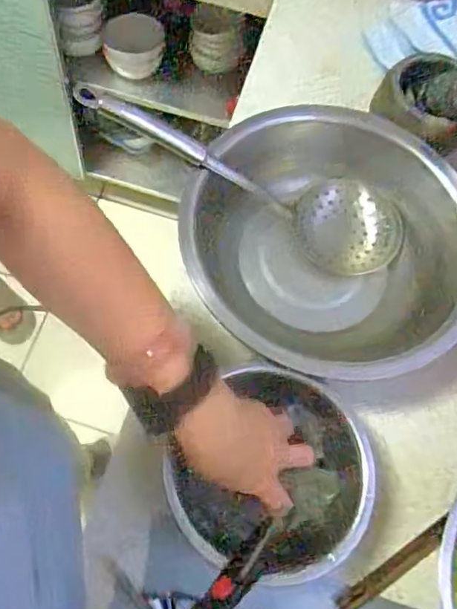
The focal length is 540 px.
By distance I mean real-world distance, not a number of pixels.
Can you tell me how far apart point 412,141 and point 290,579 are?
0.412 m

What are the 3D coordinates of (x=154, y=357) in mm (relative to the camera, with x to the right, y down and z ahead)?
(-48, 34, 343)

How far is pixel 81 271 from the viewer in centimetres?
34.2

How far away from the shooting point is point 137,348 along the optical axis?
1.127 feet

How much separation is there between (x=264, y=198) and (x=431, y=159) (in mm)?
167

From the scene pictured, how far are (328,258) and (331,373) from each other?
0.147 m

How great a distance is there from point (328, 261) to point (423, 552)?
0.276 meters

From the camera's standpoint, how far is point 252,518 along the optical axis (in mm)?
430

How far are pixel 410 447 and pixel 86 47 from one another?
0.891 m

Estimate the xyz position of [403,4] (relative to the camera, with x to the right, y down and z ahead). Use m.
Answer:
(0.232, -0.403, 0.724)

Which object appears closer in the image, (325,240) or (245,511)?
(245,511)

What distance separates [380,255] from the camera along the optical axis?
56.8 centimetres

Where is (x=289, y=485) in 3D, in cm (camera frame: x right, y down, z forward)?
(4.7, 14.3, 44.0)

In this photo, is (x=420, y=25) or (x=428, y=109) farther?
(x=420, y=25)

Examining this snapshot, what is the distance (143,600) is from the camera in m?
0.441

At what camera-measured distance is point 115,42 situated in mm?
951

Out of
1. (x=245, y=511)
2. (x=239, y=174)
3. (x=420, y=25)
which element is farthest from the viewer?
(x=420, y=25)

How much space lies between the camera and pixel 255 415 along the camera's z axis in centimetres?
43.7

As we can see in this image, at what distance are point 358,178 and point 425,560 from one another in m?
0.370

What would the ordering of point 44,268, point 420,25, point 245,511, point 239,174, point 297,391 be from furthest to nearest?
point 420,25
point 239,174
point 297,391
point 245,511
point 44,268

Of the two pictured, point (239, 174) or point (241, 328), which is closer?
point (241, 328)

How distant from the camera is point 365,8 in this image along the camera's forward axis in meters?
0.716

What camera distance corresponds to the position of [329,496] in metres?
0.466
